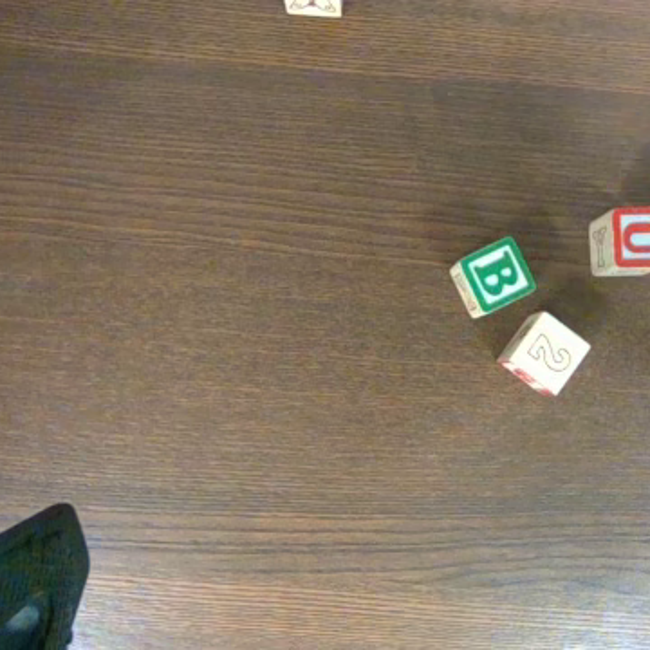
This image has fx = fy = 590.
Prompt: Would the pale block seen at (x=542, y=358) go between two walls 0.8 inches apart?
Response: No.

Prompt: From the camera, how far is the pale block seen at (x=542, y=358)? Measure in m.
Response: 0.288 meters.

